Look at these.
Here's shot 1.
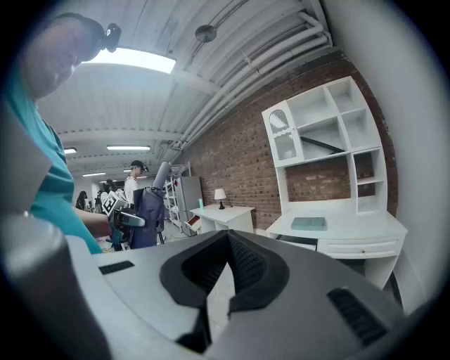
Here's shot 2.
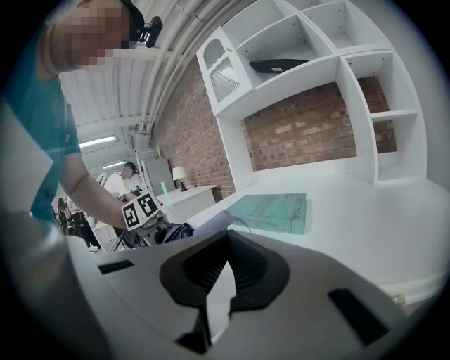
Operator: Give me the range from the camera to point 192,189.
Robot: 1.38 m.
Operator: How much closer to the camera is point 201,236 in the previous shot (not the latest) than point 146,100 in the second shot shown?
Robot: 1.25 m.
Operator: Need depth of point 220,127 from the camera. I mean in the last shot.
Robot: 0.61 m.
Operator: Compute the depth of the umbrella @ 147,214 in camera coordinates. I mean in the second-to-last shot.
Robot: 0.25 m.
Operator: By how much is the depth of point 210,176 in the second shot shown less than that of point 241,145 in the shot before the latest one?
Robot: 0.34 m.
